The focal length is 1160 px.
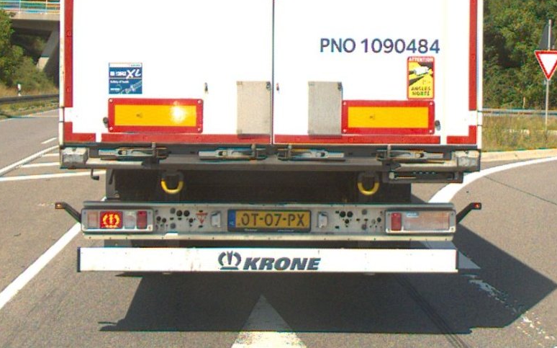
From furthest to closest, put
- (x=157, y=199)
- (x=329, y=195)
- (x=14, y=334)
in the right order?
(x=329, y=195)
(x=157, y=199)
(x=14, y=334)

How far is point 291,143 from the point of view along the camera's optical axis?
274 inches

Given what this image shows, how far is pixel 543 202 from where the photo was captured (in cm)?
1583

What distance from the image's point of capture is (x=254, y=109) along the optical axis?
725cm

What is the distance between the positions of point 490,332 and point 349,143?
1.41 metres

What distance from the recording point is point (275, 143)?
6946 mm

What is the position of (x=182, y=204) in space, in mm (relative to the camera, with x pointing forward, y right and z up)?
(8985, -739, -217)

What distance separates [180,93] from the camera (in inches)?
286

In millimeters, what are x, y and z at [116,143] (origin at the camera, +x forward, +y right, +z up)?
(6949, -966, 176)

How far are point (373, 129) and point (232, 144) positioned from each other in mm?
855

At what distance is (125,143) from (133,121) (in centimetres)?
14

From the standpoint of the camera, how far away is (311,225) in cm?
732

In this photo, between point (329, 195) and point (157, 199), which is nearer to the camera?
point (157, 199)

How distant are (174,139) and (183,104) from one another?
0.21 m

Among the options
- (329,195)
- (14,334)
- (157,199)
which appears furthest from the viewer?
(329,195)

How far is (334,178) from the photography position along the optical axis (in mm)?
9009

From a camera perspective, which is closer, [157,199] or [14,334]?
[14,334]

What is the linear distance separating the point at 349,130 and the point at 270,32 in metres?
0.79

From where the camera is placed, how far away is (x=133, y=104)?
6.89m

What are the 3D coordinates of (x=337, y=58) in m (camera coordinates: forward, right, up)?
(7.18, 0.37, 0.68)

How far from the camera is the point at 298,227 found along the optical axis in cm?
738

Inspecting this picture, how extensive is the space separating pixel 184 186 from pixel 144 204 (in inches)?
12.7
